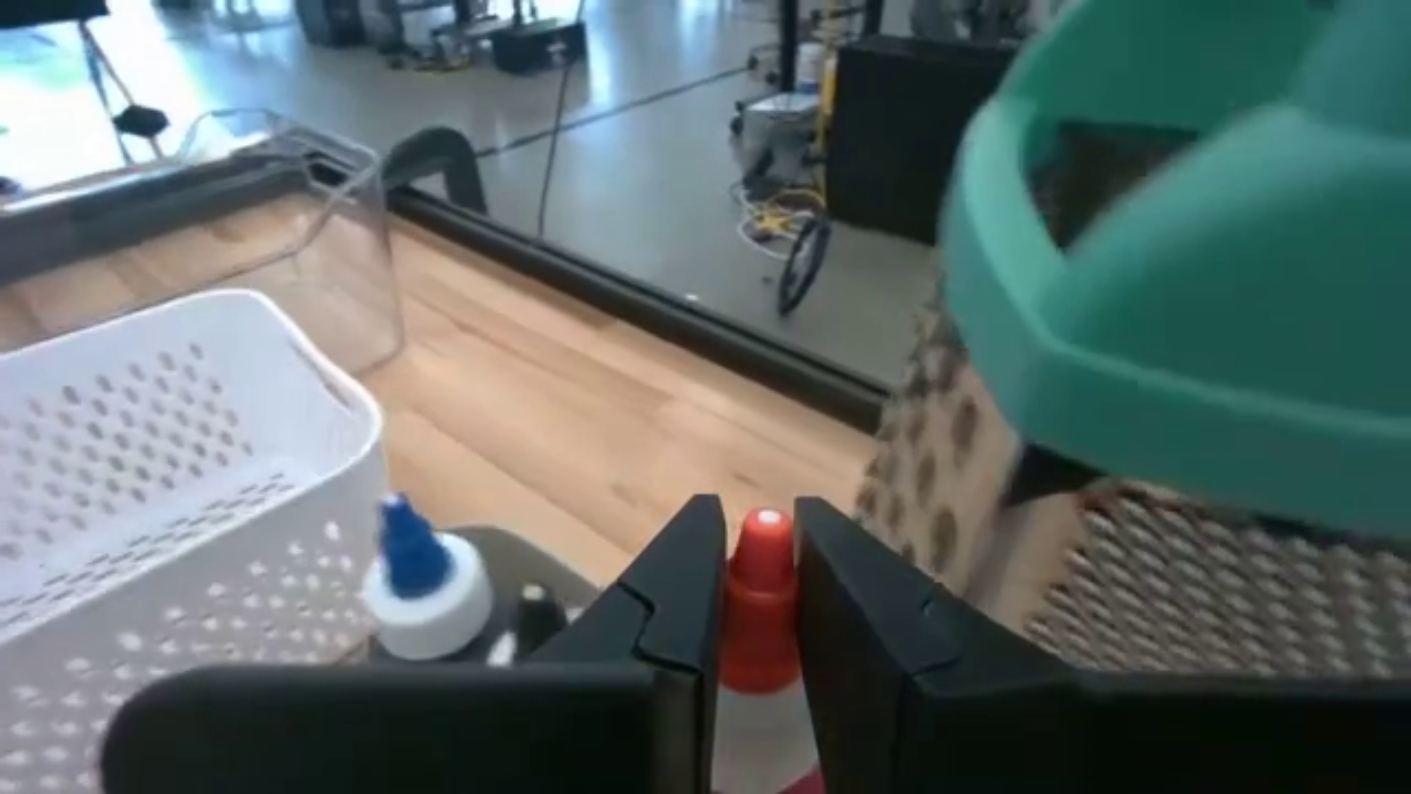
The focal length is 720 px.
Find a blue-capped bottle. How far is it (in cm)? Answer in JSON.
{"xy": [419, 578], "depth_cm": 15.9}
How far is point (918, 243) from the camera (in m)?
2.37
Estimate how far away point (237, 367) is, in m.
0.31
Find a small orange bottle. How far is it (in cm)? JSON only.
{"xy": [759, 629], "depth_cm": 9.1}
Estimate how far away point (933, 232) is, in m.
2.32
